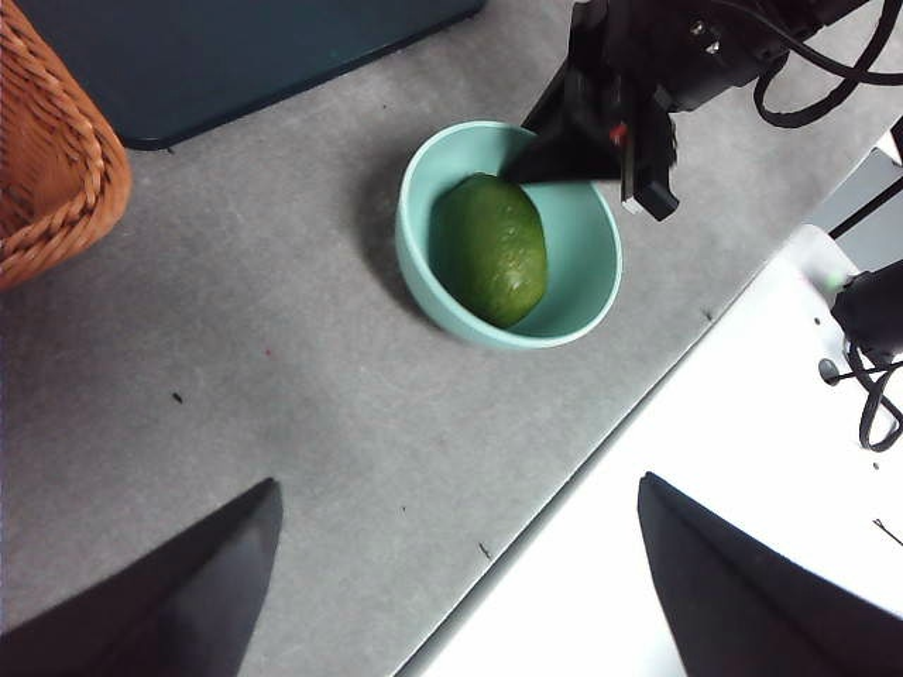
[request] how much further forward from the fingertips to the basket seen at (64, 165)
I need it in cm.
[reply] 14.4
[request] How far forward must the end effector still travel before its fingertips draw level with the bowl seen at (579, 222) in cm?
[reply] 24.4
[request] To point my fingers straight at the basket, up or down in my image?
[reply] up
[request] hmm, the basket... left of my hand or right?
[reply] left
[request] How far must the end effector travel sideways and vertically to aim directly at the bowl in cm? Count right and down as positive.
[reply] 6.3, -0.9
